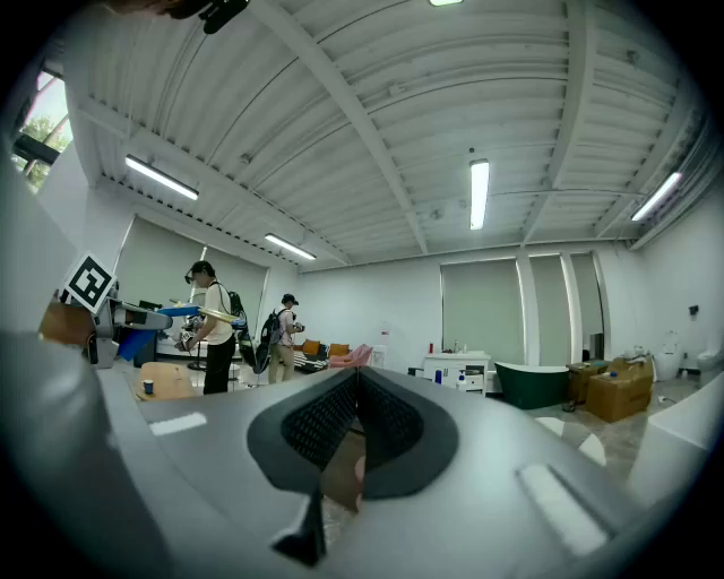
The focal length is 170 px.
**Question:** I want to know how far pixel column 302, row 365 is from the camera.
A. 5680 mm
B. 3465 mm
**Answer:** B. 3465 mm

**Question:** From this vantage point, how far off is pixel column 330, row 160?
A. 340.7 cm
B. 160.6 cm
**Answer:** B. 160.6 cm

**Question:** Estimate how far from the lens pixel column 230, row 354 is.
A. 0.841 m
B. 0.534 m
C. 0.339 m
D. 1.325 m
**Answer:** D. 1.325 m

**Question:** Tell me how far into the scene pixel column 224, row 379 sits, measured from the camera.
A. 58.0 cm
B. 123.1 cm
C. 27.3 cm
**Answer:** B. 123.1 cm

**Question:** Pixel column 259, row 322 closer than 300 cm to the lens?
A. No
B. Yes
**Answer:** A. No

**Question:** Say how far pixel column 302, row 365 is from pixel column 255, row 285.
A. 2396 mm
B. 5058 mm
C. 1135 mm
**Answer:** A. 2396 mm

